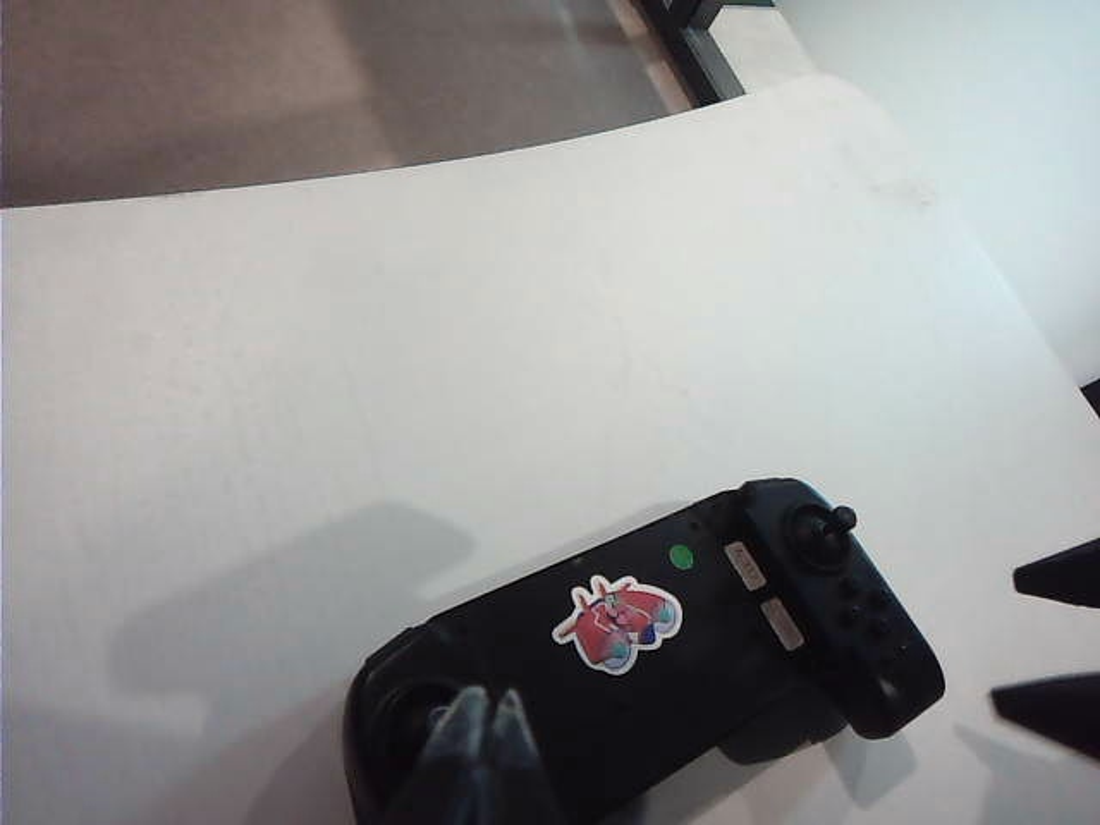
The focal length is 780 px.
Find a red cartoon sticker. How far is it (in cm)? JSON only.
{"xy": [624, 617], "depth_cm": 27.9}
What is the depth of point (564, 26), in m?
1.529
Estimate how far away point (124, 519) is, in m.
0.258
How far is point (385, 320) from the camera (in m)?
0.330
